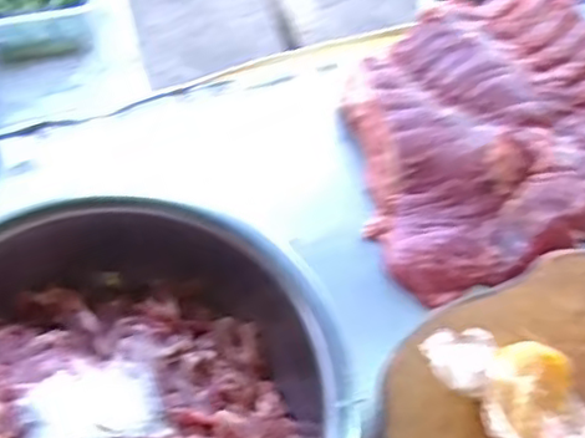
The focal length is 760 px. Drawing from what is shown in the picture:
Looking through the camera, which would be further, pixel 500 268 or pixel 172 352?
pixel 500 268

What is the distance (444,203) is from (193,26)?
1.355 m

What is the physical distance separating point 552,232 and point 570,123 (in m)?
0.141

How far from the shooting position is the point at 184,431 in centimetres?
60.9

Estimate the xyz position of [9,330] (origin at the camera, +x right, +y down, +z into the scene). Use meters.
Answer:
(-0.244, 0.096, 0.649)

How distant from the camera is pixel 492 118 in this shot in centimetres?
77.1

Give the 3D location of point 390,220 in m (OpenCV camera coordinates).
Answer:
(0.099, 0.002, 0.780)

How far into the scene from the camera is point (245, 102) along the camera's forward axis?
0.873 meters

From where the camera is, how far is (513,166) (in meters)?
0.754

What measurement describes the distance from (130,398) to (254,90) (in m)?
0.415

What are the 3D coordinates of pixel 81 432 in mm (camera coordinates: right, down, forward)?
(-157, 159, 566)

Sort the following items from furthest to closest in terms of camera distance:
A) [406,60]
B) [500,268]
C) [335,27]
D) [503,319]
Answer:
[335,27] → [406,60] → [500,268] → [503,319]

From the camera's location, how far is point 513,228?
0.746 m

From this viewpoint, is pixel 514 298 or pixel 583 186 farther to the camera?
pixel 583 186

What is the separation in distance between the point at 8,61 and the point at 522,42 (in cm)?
58.4

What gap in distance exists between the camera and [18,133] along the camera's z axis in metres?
0.844

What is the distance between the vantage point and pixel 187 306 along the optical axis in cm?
68.7

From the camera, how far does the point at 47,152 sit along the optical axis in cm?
84.3

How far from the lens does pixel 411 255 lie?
75.5 cm

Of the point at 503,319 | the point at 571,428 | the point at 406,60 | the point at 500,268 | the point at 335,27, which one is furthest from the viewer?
the point at 335,27

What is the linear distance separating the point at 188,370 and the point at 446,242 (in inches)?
11.30

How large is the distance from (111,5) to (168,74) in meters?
1.004

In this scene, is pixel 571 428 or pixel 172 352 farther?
pixel 172 352
